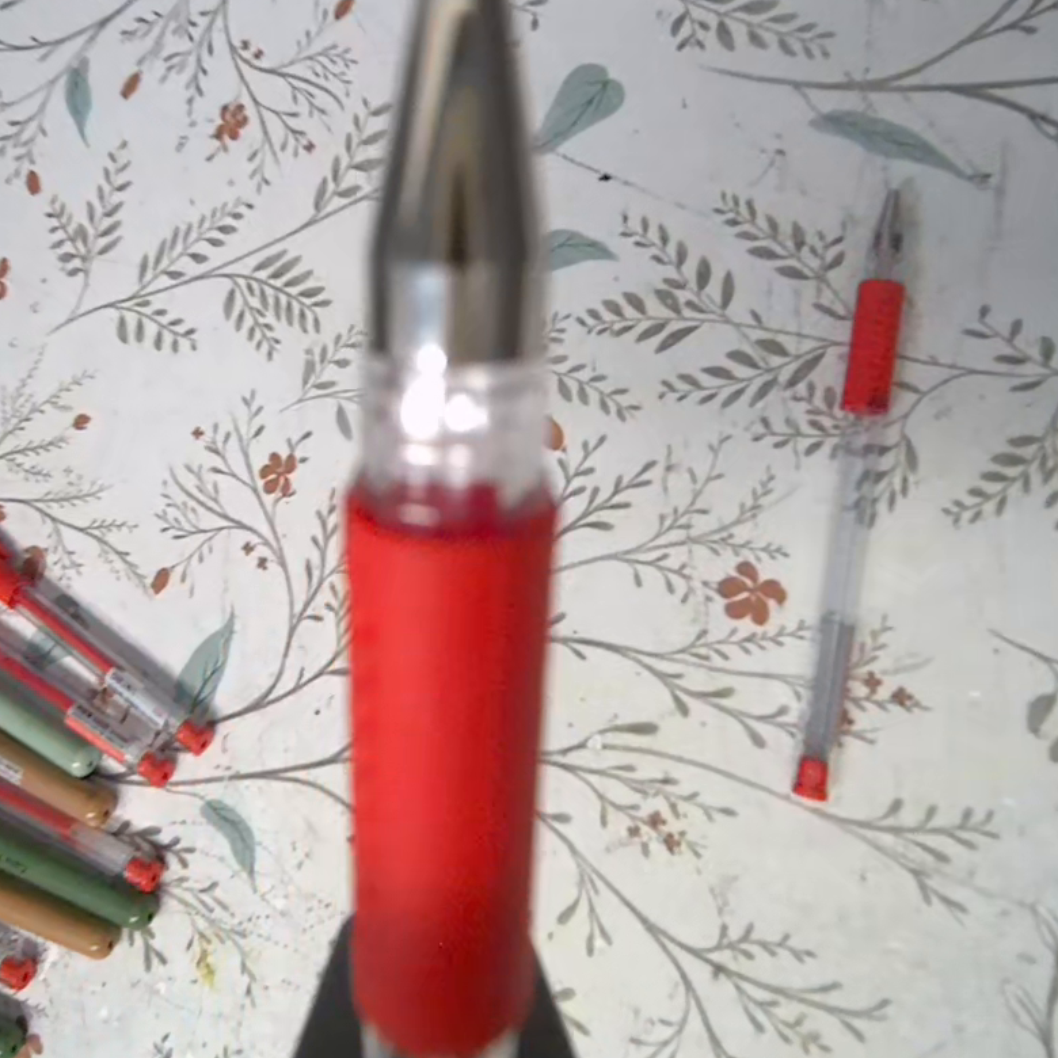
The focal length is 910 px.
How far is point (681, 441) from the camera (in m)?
0.235
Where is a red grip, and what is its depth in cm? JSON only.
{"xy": [880, 299], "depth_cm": 21.3}
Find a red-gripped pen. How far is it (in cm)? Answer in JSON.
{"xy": [446, 1055], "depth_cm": 6.1}
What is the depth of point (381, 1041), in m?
0.061
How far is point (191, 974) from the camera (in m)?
0.263
